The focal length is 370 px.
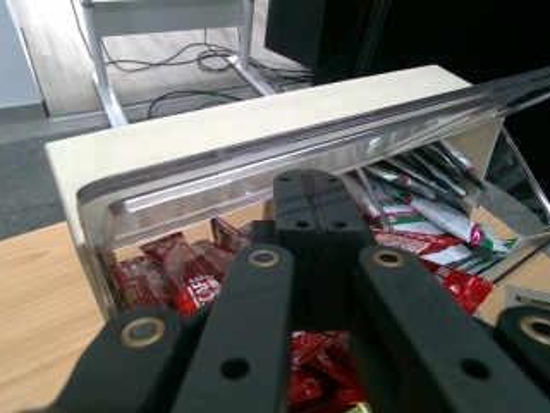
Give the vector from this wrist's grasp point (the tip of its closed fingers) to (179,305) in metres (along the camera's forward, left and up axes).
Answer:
(0.049, 0.046, -0.046)

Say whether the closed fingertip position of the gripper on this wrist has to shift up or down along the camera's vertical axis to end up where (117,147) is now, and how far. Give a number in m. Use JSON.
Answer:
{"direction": "up", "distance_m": 0.021}

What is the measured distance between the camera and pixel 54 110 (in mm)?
1612

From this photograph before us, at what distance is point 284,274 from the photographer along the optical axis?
0.07 m

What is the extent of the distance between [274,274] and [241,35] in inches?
82.11

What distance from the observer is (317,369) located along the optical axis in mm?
130

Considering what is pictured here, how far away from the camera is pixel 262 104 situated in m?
0.20

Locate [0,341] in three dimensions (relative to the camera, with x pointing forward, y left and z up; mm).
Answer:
(340, 250, -123)

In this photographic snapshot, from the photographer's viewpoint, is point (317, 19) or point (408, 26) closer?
point (408, 26)

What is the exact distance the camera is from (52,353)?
1.109 ft

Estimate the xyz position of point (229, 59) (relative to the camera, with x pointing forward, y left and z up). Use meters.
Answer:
(2.194, 0.267, 0.864)

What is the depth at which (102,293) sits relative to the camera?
0.420 ft

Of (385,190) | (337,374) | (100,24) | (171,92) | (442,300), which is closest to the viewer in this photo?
(442,300)

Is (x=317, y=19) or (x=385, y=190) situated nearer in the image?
(x=385, y=190)

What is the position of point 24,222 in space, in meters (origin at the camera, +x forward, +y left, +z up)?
(1.195, 0.799, -0.052)

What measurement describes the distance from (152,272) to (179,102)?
174.6 cm

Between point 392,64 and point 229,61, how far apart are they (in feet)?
3.47

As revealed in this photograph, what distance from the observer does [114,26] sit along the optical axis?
159.9 centimetres

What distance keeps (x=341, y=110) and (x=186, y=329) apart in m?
0.17

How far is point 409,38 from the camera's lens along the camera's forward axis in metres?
1.37

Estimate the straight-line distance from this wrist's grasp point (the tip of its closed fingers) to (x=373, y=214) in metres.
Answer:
0.10

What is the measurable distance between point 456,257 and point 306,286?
167 millimetres

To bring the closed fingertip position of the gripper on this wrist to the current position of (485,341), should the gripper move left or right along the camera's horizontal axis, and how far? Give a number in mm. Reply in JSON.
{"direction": "right", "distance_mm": 24}

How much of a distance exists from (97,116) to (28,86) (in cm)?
26.6

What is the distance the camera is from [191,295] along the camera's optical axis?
155mm

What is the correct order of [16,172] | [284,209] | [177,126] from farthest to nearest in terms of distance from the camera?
[16,172] > [177,126] > [284,209]

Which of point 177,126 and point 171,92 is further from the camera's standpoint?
point 171,92
